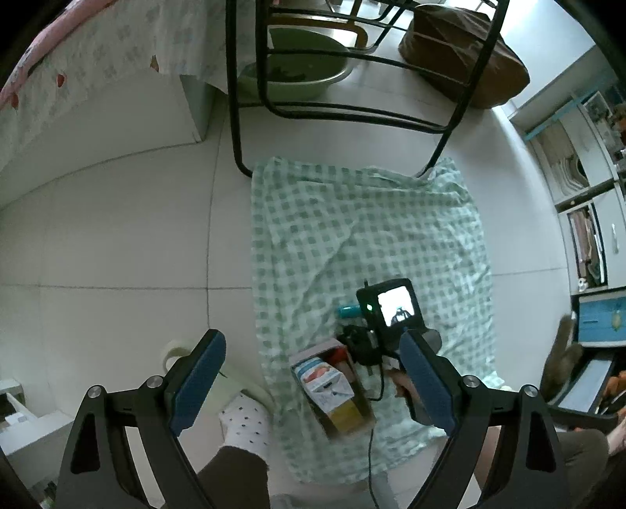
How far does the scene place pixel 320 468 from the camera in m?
0.366

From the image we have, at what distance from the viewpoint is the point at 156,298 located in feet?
1.309

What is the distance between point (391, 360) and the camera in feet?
0.842

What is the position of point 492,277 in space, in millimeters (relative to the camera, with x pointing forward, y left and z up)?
(532, -495, -31)

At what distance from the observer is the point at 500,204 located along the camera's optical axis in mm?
592

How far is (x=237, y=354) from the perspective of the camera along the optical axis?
0.407 m

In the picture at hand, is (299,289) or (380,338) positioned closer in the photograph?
(380,338)

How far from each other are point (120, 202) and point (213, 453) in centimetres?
59.1

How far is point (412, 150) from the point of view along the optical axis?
1.830 ft

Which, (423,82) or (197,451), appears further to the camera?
(423,82)

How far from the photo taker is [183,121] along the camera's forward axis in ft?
1.248

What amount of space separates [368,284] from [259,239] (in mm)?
229

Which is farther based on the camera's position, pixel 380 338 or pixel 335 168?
pixel 335 168

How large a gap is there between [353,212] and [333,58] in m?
0.461

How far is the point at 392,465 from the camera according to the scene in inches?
15.71

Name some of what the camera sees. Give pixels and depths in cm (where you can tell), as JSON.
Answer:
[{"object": "box", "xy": [333, 392], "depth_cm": 26.9}, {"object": "green checked cloth", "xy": [352, 235], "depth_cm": 47.3}, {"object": "green basin", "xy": [297, 67], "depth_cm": 52.1}, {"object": "floral sheet", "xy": [78, 67]}, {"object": "brown bag", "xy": [466, 55]}]

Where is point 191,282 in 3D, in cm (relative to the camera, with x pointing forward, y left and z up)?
(41.7, 23.0, -3.3)

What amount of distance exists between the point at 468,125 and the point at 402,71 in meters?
0.322
